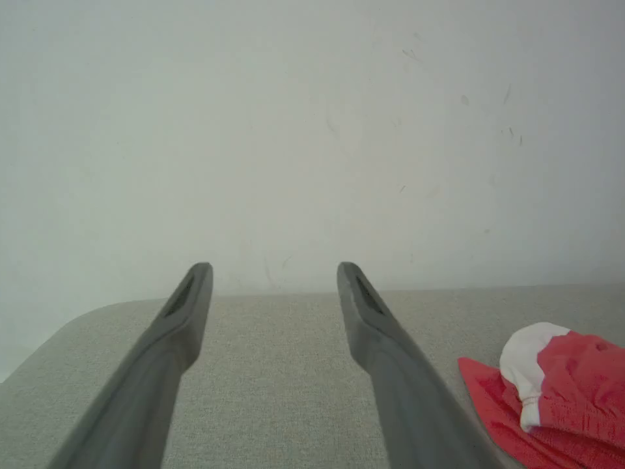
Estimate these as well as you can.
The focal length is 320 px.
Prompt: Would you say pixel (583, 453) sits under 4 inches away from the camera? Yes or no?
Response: No.

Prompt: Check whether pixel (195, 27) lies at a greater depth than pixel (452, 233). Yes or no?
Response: No.

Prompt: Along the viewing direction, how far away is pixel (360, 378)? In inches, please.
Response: 11.4 inches.

